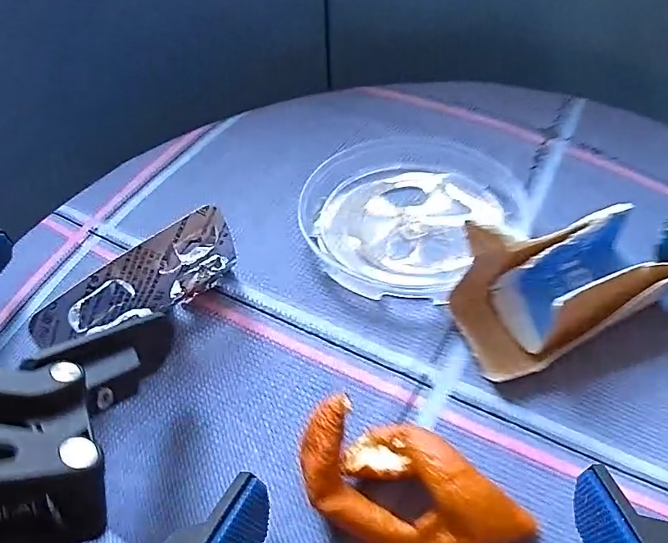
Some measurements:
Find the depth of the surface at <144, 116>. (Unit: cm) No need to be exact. about 37 centimeters
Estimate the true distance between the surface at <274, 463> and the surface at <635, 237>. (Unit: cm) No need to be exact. about 17 centimeters
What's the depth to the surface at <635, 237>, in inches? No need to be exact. about 7 inches
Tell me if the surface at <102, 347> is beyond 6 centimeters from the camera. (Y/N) Y
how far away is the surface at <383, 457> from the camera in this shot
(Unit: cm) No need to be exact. about 12 centimeters
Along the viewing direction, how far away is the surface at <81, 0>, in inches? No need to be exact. about 11 inches
